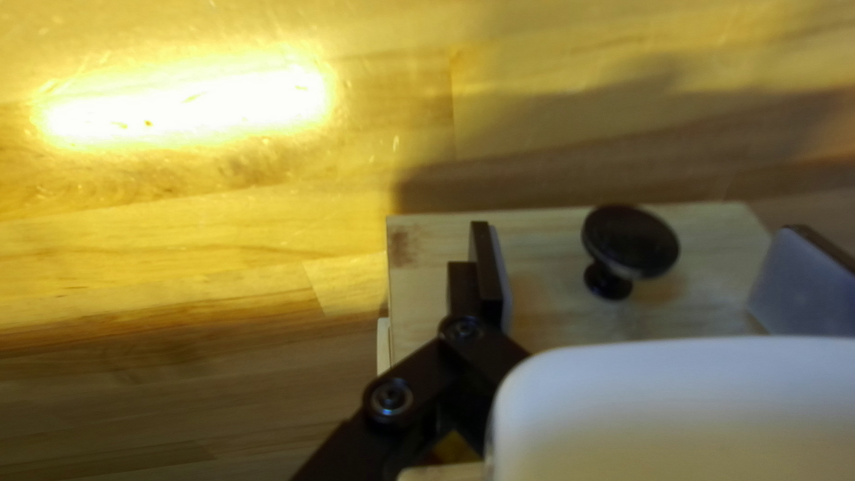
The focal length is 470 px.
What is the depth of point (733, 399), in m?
0.067
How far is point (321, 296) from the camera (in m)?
0.237
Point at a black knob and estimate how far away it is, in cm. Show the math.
Location: (629, 242)
Opposite edges: (588, 252), (678, 252)
Apparent span = 678 - 588 = 90 px
True span ≈ 2.8 cm
Depth = focal length * true span / apparent span = 470 * 2.8 / 90 = 14.6 cm
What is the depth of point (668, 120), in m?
0.180
